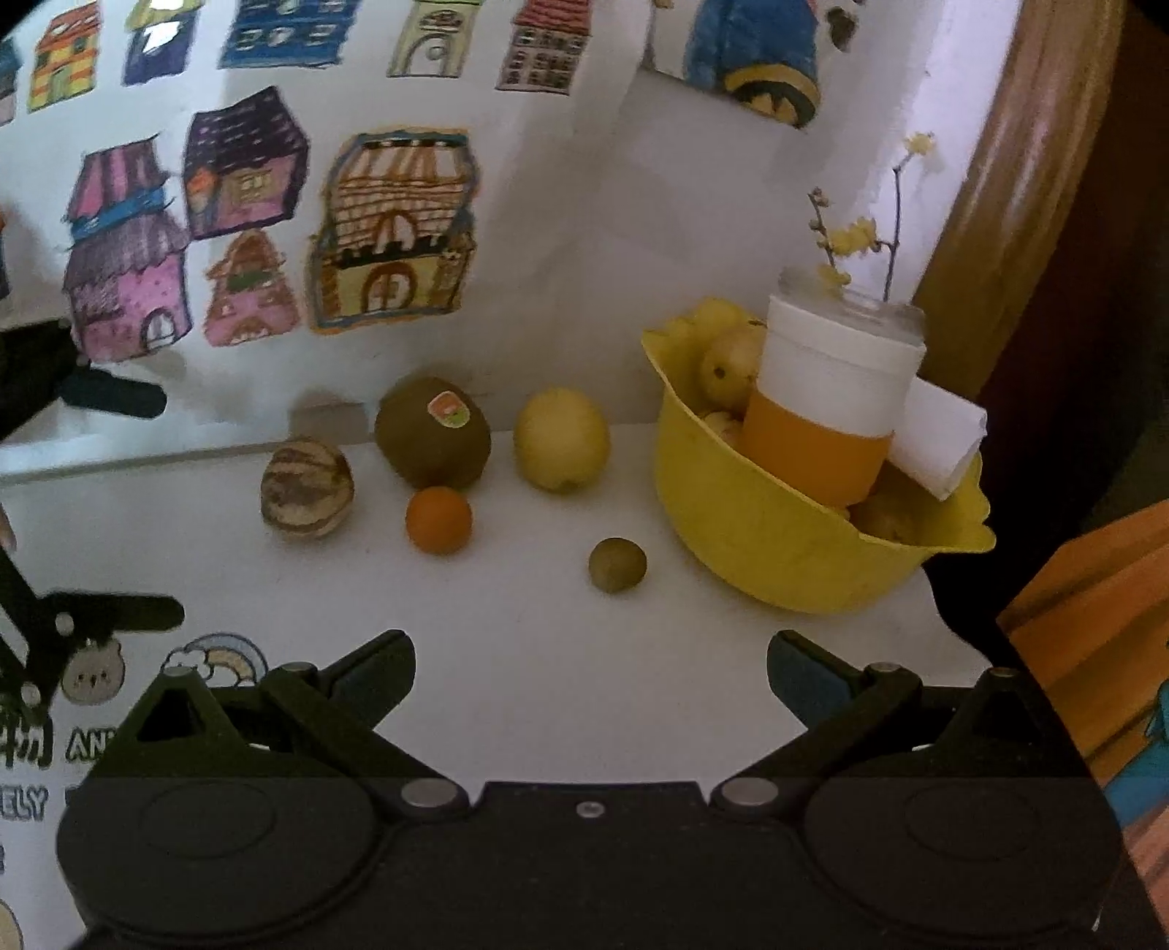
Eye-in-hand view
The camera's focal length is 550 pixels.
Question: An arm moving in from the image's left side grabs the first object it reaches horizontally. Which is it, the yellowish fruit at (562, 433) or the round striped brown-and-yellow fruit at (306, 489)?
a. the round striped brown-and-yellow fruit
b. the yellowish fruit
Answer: a

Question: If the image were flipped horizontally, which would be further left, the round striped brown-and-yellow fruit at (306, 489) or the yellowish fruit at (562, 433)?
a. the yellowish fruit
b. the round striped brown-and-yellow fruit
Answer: a

